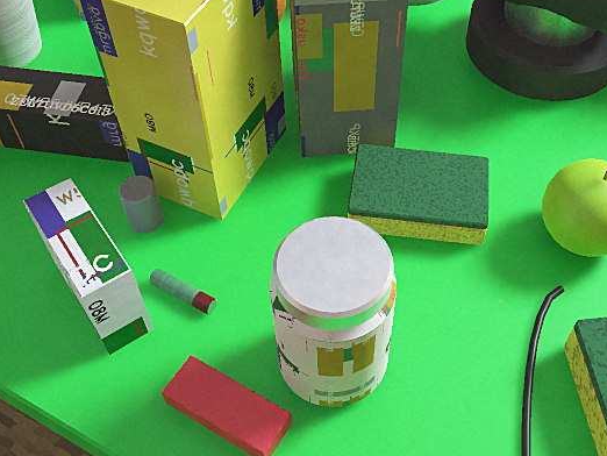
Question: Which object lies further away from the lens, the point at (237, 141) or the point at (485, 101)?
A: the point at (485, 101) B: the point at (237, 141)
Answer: A

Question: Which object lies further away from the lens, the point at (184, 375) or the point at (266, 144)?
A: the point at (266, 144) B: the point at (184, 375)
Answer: A

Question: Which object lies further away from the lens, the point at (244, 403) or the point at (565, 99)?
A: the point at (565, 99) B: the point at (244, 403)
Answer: A

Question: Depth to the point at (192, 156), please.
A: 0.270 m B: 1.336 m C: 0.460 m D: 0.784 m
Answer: C

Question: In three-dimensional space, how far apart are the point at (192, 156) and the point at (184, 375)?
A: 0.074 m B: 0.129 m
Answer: B

